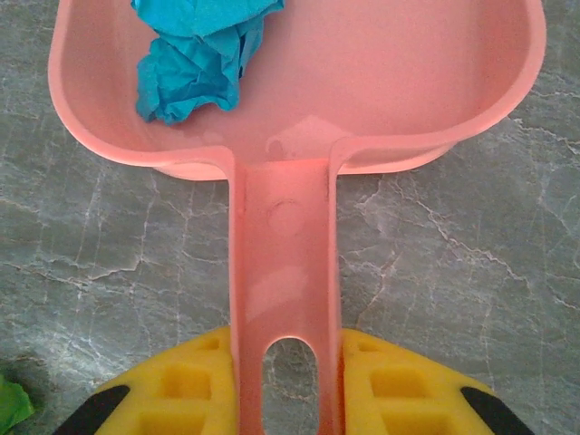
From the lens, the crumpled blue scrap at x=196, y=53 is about 0.107 m away.
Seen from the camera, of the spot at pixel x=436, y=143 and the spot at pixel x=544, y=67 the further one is the spot at pixel x=544, y=67.
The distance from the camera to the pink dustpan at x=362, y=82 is 0.124 m.
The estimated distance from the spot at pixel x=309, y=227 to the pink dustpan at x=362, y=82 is 0.064 m.
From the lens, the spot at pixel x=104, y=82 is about 0.118 m away.
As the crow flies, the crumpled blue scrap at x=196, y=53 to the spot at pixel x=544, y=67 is 0.123 m.
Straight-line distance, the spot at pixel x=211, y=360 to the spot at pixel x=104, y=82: 0.098 m.
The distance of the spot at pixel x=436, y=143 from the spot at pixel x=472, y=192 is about 0.052 m.
